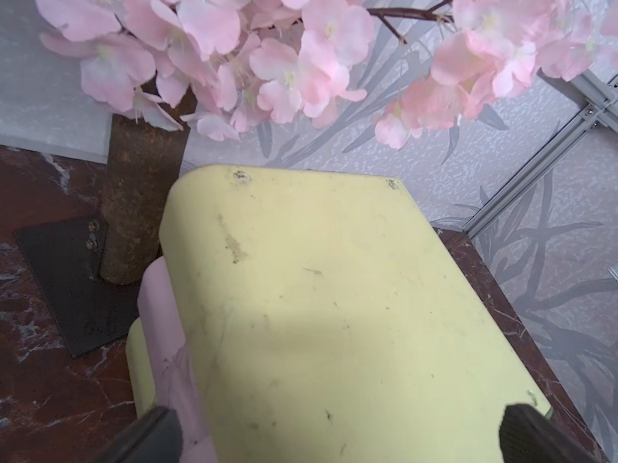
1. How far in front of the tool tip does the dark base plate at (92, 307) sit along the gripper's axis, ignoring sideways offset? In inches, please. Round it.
Roughly 8 in
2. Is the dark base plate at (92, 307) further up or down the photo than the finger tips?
Up
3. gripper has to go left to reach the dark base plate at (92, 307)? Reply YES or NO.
YES
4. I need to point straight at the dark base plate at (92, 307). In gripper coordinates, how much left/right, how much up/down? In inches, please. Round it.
9 in left, 5 in down
